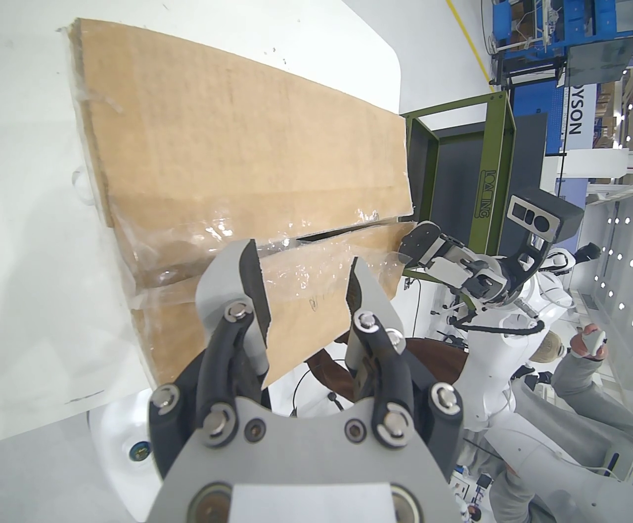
From the camera's viewpoint, the farther of pixel x=529, y=160 and pixel x=85, y=111 is pixel x=529, y=160.
Of the two, pixel x=219, y=225 and pixel x=339, y=151, the farther is pixel x=339, y=151.
Pixel x=347, y=80 has a depth from the camera of 433 millimetres.
In camera coordinates, pixel x=537, y=84 has a depth of 3492 millimetres.
The image puts pixel x=526, y=240 at a depth of 277 millimetres.
